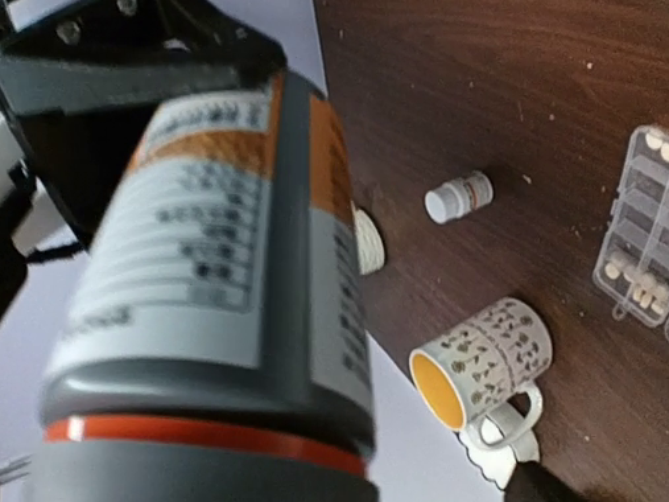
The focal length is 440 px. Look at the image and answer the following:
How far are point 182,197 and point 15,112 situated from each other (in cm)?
8.4

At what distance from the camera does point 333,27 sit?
0.522 metres

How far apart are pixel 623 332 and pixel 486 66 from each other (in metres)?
0.241

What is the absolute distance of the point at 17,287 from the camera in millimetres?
118

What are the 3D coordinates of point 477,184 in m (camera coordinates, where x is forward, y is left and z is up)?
(0.385, -0.129, 0.060)

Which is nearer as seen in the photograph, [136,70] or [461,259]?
[136,70]

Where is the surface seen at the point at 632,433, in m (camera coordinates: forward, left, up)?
(0.317, -0.271, -0.163)

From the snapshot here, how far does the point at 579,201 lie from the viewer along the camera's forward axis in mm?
301

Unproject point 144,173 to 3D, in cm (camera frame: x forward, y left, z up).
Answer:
(7.5, 3.5, 1.4)

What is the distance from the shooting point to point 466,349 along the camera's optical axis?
36.9 cm

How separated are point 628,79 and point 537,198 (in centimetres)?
13.7

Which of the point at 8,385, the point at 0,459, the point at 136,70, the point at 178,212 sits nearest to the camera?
the point at 178,212

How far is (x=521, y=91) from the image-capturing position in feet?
1.009

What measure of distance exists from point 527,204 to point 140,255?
35.6cm

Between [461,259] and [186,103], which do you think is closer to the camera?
[186,103]

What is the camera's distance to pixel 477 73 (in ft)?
1.128

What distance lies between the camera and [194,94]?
89mm

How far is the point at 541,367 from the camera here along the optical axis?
384 mm

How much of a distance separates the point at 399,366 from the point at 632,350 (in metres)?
0.565

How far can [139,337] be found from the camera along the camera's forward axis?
0.050 m

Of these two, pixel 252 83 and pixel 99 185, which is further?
pixel 99 185

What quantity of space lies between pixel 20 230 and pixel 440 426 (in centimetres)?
76.3

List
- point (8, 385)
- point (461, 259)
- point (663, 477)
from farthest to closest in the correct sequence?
point (8, 385) → point (461, 259) → point (663, 477)
